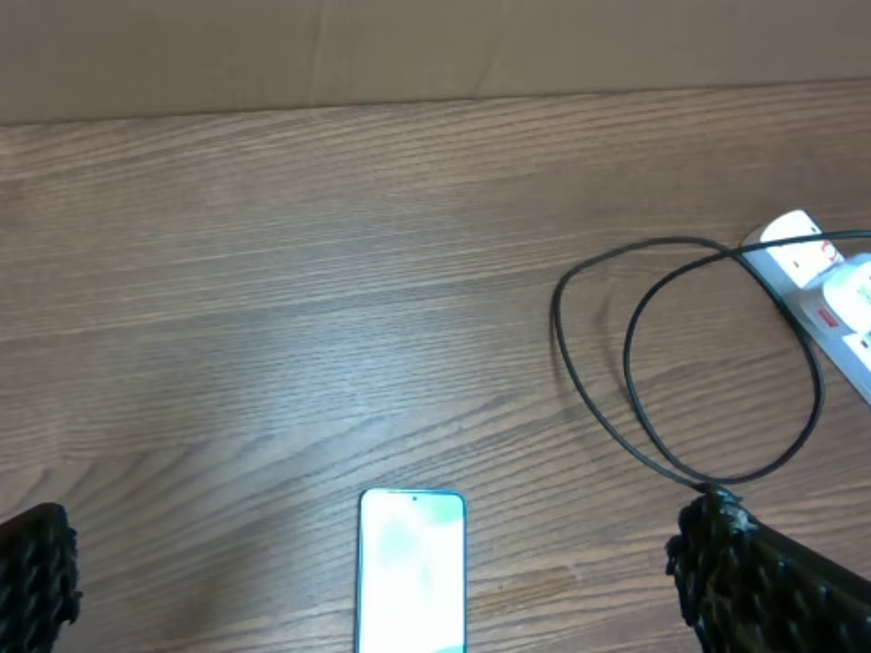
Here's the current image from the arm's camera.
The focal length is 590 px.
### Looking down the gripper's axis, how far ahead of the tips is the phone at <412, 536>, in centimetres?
23.5 centimetres

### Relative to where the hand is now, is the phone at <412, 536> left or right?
right

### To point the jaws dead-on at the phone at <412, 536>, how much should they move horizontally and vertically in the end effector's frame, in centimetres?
3.8 centimetres right, 23.9 centimetres down

